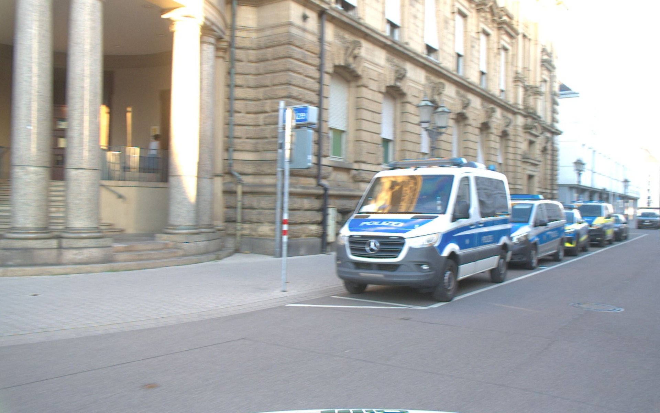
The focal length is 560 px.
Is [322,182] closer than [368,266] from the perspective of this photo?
No

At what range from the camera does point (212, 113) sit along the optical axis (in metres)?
14.9

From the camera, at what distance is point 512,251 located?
12563 millimetres

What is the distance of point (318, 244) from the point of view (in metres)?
17.0

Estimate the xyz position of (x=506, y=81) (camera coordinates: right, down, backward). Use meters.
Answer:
(10.54, -7.17, -34.24)

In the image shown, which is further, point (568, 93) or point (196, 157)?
point (568, 93)

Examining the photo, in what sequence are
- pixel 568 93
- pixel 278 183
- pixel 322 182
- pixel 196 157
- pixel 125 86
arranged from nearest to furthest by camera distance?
pixel 196 157, pixel 278 183, pixel 322 182, pixel 125 86, pixel 568 93

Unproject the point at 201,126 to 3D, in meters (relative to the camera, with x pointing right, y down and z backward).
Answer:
(-3.55, -1.94, -14.72)

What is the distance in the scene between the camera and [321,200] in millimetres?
17485

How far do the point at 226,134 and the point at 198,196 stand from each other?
296 centimetres

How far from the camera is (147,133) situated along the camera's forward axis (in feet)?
65.2

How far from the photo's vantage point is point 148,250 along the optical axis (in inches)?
507

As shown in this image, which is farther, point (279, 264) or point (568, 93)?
point (568, 93)

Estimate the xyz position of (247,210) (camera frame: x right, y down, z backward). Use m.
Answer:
(-2.65, 0.19, -16.69)

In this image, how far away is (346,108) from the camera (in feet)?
65.0

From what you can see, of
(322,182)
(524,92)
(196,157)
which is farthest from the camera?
(524,92)

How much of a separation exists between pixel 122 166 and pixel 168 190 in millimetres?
4271

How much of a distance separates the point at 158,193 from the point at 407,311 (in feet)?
35.2

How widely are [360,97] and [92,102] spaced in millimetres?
10231

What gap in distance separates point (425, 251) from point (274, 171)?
8303mm

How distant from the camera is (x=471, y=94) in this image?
28.7m

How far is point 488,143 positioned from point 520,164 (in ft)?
17.0

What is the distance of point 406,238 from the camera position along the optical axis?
8.83 metres
